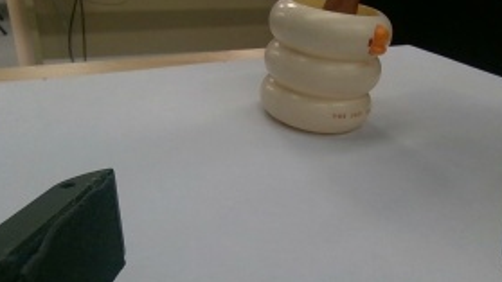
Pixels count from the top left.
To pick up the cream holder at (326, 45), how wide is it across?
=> Approx. 99 mm
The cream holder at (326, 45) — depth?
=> Approx. 298 mm
